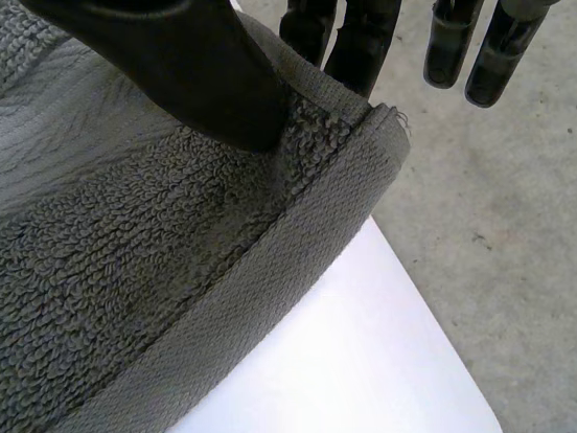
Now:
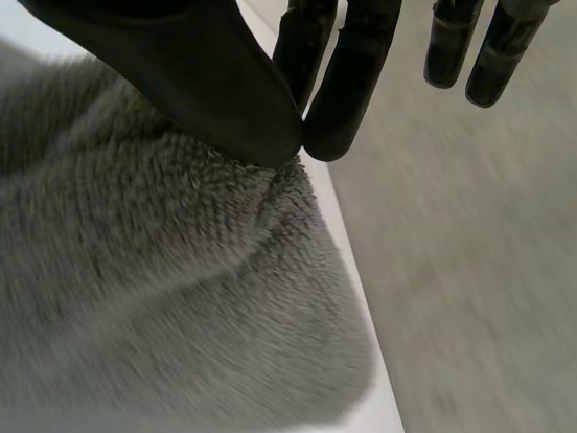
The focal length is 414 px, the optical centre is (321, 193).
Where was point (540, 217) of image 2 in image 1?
out of view
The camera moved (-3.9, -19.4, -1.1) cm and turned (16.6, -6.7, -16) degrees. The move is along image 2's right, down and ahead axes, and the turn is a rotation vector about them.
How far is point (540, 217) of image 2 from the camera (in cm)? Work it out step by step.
In image 1: out of view, so can't triangulate
Depth ≈ 59.3 cm
